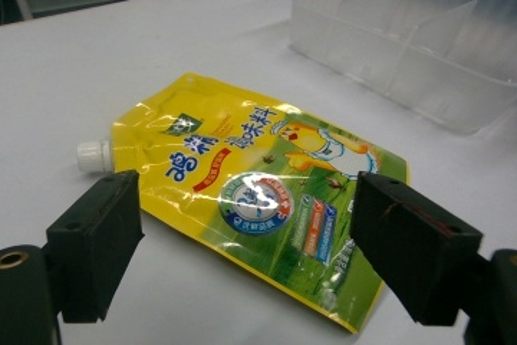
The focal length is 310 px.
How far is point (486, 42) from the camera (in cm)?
31.6
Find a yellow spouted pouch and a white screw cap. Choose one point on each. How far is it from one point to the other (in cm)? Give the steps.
Yellow spouted pouch: at (247, 167), depth ≈ 19.5 cm
White screw cap: at (92, 151), depth ≈ 20.0 cm
Offset across the image ≈ 10.0 cm
Depth offset = 20.0 − 19.5 = 0.5 cm
Distance = √(offset across the image² + depth offset²) = √(10.0² + 0.5²) = 10.0 cm
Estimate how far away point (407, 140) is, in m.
0.255
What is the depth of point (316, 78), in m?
0.314
